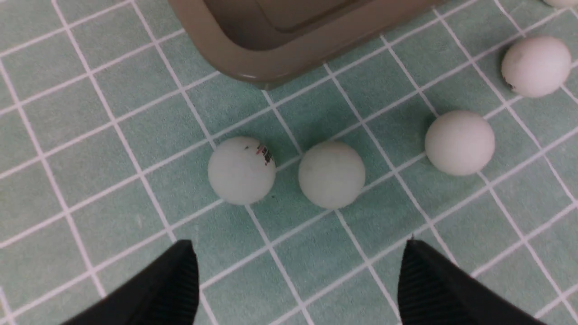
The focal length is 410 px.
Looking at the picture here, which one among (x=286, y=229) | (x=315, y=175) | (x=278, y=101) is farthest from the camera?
(x=278, y=101)

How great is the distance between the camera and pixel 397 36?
0.307 meters

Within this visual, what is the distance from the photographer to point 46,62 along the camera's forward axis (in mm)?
284

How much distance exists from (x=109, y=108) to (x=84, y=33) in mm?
64

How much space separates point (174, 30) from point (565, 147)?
11.42 inches

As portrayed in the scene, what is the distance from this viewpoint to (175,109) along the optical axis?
0.914ft

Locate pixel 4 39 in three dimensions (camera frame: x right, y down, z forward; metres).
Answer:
(-0.203, -0.091, 0.288)

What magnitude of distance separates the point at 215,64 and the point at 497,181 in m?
0.203

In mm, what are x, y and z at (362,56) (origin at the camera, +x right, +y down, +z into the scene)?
(53, -82, 300)

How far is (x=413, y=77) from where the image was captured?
29.7 cm

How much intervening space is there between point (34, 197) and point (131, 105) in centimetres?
8.2

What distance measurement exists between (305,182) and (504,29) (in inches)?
8.09

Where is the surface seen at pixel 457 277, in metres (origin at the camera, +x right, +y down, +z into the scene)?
(0.038, 0.025, 0.094)

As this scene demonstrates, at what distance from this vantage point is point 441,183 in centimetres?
27.4

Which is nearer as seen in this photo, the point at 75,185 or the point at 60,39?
the point at 75,185

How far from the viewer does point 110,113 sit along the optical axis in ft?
0.902

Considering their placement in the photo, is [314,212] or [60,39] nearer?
[314,212]

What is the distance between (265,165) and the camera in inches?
9.35

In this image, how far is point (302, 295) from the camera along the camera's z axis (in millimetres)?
247

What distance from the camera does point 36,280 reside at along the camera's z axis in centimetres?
23.9

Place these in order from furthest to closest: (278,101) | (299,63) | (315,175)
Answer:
(278,101) → (315,175) → (299,63)

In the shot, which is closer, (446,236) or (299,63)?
(299,63)

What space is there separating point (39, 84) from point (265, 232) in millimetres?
185
